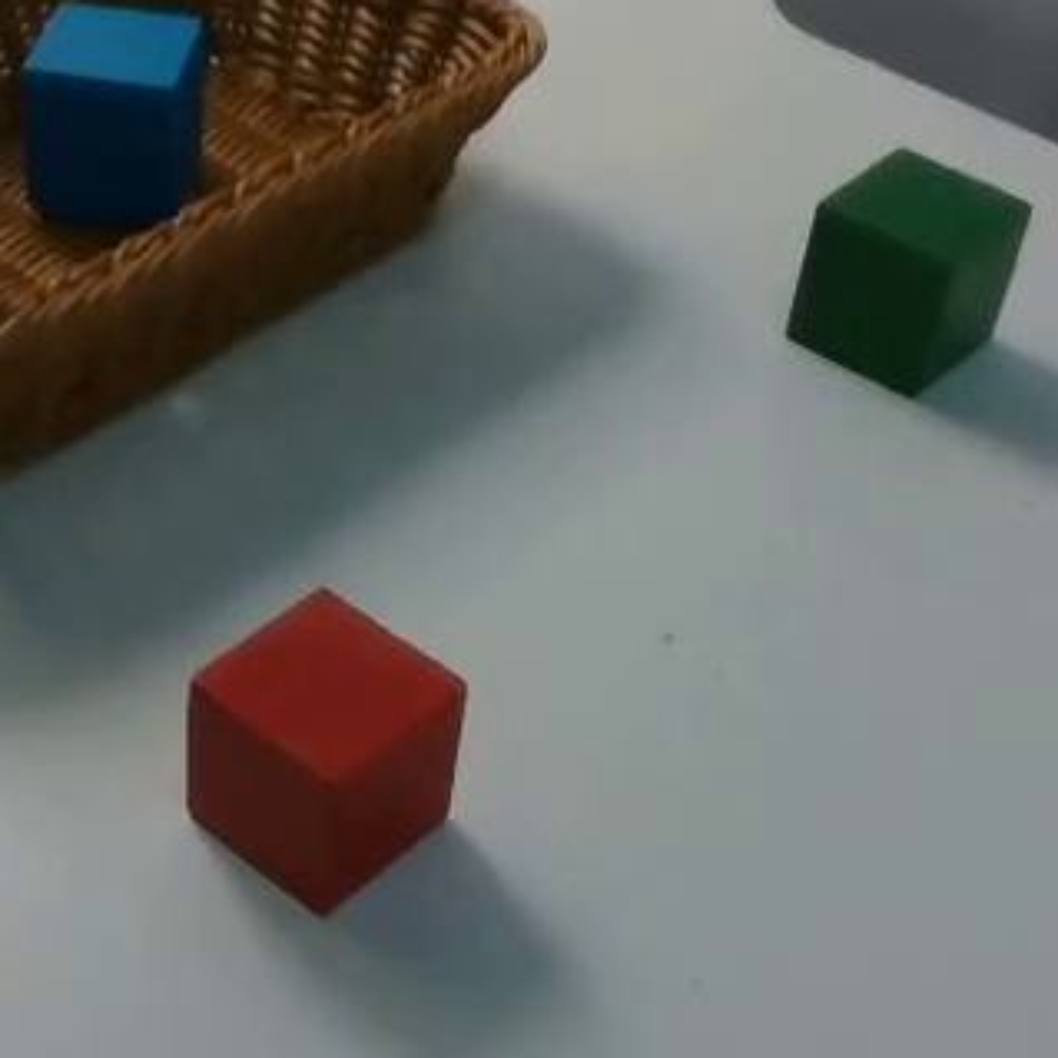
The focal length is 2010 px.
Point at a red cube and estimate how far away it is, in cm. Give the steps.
Location: (323, 751)
Edge pixels: (240, 854), (401, 639)
Size in pixels = sqrt((401 - 240)**2 + (854 - 639)**2) = 269 px
True size ~ 6.7 cm
Depth = focal length * true size / size in pixels = 2010 * 6.7 / 269 = 50.1 cm
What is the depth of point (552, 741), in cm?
54.4
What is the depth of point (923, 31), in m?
0.857
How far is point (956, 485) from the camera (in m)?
0.624
